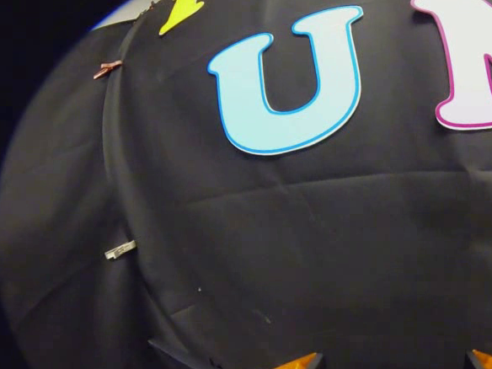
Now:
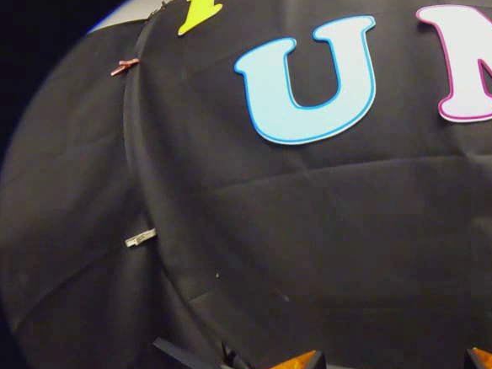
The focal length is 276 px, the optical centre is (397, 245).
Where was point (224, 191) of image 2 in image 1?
[199, 205]
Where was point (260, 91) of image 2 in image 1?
[233, 94]
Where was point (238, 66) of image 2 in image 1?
[212, 66]
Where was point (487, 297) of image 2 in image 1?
[485, 326]
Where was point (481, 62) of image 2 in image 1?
[488, 58]
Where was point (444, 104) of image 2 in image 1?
[442, 108]
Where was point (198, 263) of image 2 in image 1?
[179, 277]
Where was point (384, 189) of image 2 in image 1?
[371, 208]
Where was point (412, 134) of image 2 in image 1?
[404, 144]
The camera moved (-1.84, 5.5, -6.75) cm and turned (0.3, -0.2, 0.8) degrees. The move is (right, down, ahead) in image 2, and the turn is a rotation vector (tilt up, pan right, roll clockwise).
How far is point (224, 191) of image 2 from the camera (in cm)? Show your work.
In image 1: (199, 205)
Lens distortion: too large to triangulate
Estimated depth ~ 54.4 cm
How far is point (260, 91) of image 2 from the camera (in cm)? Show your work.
In image 1: (233, 94)
Lens distortion: too large to triangulate
Estimated depth ~ 43.6 cm
